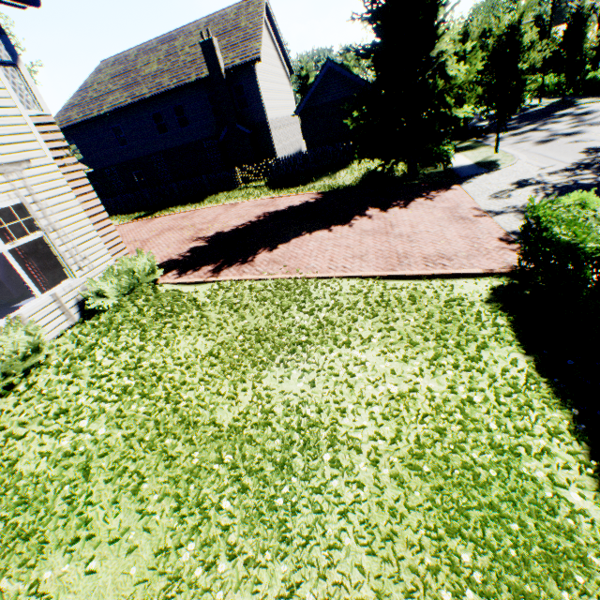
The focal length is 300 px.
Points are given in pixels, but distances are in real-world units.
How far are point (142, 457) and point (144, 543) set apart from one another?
1072mm

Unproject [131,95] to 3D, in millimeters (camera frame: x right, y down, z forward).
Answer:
(-12945, -15758, 23078)

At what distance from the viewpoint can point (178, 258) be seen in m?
11.1

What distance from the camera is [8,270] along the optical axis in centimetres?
981

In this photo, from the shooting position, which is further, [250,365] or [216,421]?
[250,365]

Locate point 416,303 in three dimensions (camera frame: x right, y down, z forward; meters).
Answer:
(2.61, 0.07, 6.70)

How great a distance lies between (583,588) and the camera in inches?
104

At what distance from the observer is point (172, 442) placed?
433 cm

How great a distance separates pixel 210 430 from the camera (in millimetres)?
4461

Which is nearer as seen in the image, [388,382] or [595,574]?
[595,574]

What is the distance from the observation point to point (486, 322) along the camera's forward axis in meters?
5.86

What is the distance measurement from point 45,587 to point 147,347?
3.65m

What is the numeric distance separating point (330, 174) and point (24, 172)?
617 inches

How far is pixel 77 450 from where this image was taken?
4.22 meters

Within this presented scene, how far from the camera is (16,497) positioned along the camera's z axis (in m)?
3.71

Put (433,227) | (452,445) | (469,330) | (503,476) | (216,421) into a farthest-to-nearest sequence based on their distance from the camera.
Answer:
(433,227) → (469,330) → (216,421) → (452,445) → (503,476)

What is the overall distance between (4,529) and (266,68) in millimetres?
27428

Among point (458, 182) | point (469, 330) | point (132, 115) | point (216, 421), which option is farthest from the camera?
point (132, 115)

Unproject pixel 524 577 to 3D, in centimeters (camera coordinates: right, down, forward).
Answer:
(204, 253, 273)

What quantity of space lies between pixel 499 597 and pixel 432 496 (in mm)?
893

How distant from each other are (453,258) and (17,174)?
34.6 feet

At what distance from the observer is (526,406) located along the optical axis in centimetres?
421

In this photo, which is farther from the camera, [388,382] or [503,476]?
[388,382]
